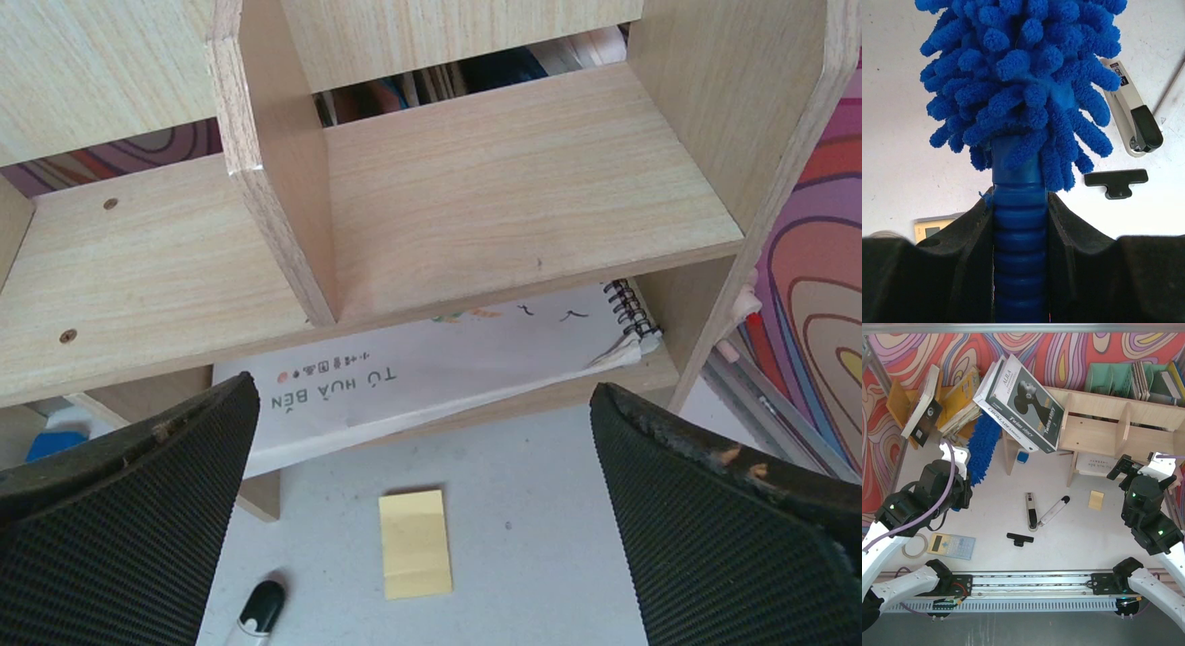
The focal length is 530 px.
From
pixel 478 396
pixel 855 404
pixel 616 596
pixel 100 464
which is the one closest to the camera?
pixel 100 464

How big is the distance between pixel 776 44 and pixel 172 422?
0.228 m

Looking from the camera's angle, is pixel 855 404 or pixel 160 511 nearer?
pixel 160 511

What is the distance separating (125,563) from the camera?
0.086 metres

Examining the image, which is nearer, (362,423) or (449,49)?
(449,49)

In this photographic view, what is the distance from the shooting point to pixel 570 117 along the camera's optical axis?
11.39 inches

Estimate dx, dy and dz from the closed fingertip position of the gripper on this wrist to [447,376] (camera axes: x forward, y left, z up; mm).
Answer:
(191, -12, -13)

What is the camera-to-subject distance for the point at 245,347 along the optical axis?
0.244m

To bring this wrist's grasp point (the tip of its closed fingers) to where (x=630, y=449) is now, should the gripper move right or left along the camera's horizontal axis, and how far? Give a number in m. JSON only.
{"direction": "right", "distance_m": 0.048}

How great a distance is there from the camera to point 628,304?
0.347 m

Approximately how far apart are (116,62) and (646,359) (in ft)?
1.116

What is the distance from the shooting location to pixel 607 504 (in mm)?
415

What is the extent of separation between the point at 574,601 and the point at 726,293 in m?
0.249

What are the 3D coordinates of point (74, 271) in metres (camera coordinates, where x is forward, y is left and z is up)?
(0.286, 0.192, 0.030)

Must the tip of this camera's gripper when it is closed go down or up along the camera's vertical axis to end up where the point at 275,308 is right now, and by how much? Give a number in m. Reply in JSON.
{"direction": "up", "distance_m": 0.027}

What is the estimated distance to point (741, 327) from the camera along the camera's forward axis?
1.634ft

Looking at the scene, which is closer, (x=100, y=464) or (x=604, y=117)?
(x=100, y=464)

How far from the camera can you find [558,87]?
12.01 inches

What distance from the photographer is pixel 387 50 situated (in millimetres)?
283

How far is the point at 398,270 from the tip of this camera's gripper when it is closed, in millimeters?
108

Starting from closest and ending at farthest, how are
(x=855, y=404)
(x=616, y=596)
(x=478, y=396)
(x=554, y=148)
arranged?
(x=554, y=148)
(x=478, y=396)
(x=616, y=596)
(x=855, y=404)

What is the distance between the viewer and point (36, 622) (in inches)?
2.77

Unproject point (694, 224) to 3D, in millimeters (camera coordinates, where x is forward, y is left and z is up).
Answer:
(234, -117, 46)

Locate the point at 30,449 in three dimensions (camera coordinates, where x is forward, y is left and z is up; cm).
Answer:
(51.3, 38.8, -11.7)

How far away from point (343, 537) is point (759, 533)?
40.1 centimetres

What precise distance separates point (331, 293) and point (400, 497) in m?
0.253

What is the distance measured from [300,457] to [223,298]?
125 mm
